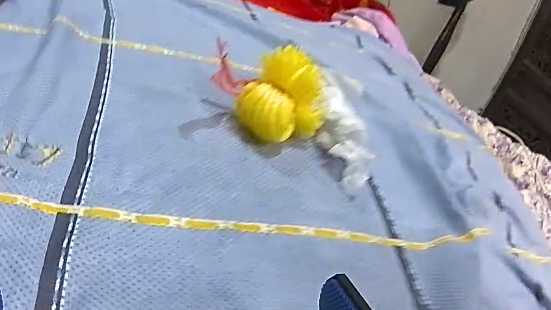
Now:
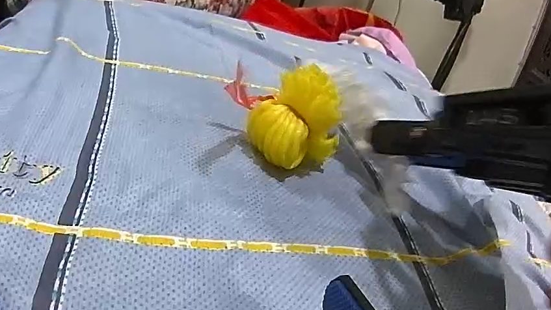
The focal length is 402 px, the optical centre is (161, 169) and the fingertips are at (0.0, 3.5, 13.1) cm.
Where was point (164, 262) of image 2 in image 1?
[161, 240]
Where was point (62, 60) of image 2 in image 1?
[60, 40]
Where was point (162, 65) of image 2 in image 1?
[157, 45]
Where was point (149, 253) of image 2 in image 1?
[147, 232]
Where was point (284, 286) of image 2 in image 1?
[272, 265]
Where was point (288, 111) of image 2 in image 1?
[277, 92]
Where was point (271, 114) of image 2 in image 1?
[261, 96]
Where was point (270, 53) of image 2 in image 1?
[263, 35]
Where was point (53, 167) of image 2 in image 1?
[54, 148]
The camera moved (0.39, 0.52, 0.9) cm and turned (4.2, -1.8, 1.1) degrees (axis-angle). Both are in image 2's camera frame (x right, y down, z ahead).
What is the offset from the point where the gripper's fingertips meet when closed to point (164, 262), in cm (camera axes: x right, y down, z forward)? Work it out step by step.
Match in image 1: (161, 240)
Lens distortion: too large to triangulate
Depth ≈ 14.3 cm
Right of the camera = (x − centre x) × depth ÷ focal length = (164 − 161) × 14.3 ÷ 402 = 0.1 cm
Down from the camera = (y − centre y) × depth ÷ focal length = (262 − 169) × 14.3 ÷ 402 = 3.3 cm
Offset = (right, down, depth) − fingertips = (0.1, 3.3, 14.3) − (0.0, 3.5, 13.1) = (0.1, -0.2, 1.2) cm
Between the fingers? maybe
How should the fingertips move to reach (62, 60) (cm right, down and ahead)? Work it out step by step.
Match in image 1: (60, 40)
Lens distortion: too large to triangulate
Depth ≈ 25.7 cm
Right of the camera ≈ -6.7 cm
Down from the camera ≈ -7.3 cm
Offset = (right, down, depth) − fingertips = (-6.7, -7.3, 25.7) − (0.0, 3.5, 13.1) = (-6.7, -10.8, 12.6) cm
Between the fingers? no
